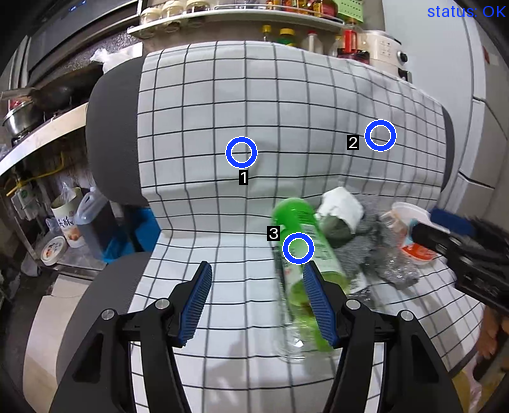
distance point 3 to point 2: 27.7cm
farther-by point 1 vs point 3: 6.5cm
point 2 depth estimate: 29.2cm
